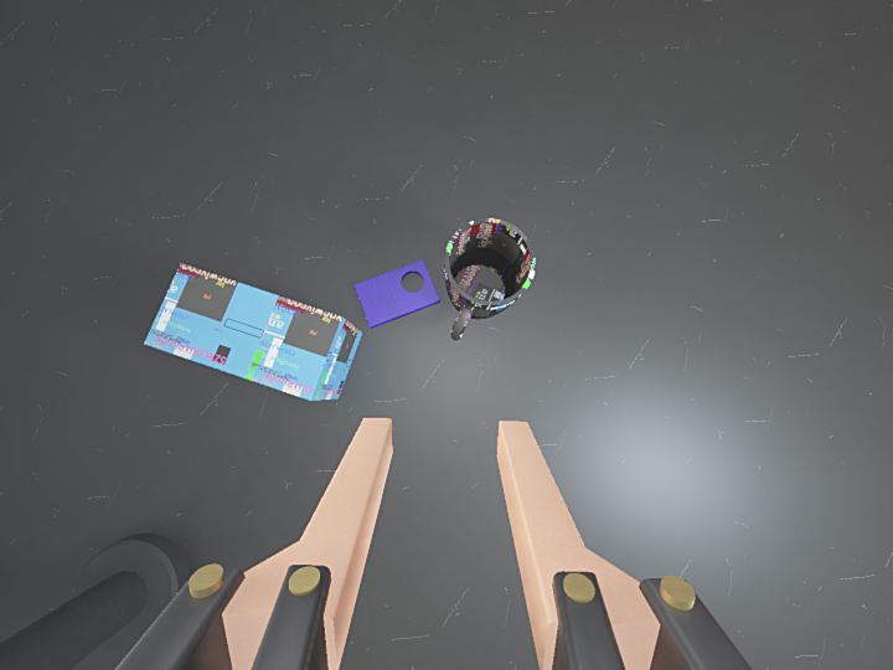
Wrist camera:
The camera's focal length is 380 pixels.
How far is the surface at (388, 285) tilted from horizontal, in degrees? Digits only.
0
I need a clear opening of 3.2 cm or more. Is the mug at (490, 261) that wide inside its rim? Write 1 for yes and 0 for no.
1
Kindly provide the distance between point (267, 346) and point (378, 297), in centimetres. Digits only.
12.3
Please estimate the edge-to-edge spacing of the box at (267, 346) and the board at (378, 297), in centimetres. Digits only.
1.0
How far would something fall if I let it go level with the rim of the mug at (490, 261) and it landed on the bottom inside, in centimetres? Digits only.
9.0
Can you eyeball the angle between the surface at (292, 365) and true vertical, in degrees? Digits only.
90
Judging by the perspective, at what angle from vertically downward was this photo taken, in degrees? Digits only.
9
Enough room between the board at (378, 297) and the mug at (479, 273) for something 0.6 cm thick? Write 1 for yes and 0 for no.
1
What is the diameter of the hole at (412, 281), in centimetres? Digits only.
2.4
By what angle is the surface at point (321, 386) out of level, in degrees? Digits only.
89
